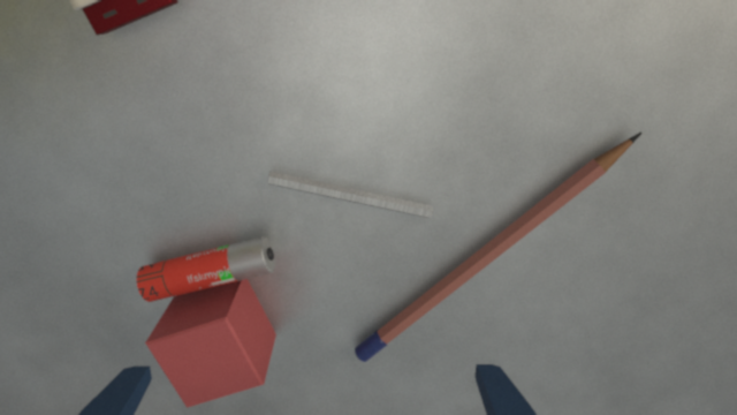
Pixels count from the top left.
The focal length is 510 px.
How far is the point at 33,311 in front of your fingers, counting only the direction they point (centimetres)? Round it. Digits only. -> 6
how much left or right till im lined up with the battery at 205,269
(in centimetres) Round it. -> left: 4
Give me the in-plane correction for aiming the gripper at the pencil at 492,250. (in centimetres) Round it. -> right: 6, then up: 1
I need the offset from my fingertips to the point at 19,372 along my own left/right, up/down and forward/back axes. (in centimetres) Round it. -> left: 13, then down: 5, then forward: 6
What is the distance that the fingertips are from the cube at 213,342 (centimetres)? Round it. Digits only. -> 5
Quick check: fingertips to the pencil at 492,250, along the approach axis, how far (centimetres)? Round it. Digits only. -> 5
